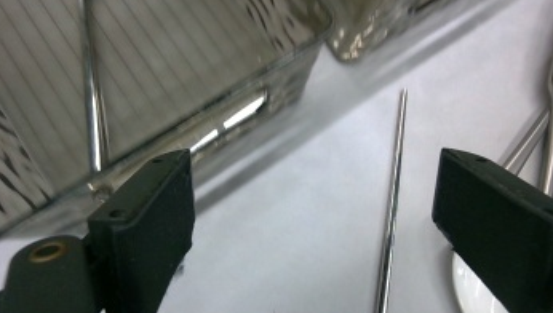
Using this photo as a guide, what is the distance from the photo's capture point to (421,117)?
0.214 metres

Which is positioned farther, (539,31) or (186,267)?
(539,31)

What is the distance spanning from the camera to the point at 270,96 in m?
0.162

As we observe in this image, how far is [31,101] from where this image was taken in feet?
0.658

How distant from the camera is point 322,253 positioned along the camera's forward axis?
0.194m

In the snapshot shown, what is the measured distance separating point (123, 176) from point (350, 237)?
0.422ft

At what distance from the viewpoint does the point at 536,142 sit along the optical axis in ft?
0.703

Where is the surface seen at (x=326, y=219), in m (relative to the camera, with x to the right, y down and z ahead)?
(0.029, 0.036, 0.198)

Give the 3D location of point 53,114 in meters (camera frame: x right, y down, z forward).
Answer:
(-0.127, -0.024, 0.200)

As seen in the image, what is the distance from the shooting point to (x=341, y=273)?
0.193 meters

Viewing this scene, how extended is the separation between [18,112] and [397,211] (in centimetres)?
22.4

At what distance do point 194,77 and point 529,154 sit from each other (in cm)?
21.5

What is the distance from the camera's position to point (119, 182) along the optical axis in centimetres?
11.9

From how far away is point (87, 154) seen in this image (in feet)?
0.646

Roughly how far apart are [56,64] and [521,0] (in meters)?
0.311

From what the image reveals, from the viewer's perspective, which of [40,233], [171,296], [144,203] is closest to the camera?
[144,203]

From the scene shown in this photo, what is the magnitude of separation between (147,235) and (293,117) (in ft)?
0.481

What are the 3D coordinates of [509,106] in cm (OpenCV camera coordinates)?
(15.2, -3.3, 21.9)

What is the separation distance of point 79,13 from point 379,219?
0.220 m

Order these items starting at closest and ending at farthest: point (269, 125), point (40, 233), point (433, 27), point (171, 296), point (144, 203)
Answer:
point (144, 203)
point (40, 233)
point (171, 296)
point (269, 125)
point (433, 27)

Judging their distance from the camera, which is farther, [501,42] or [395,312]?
[501,42]

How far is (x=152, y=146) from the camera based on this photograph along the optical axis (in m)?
0.125

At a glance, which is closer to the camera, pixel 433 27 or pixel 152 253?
pixel 152 253
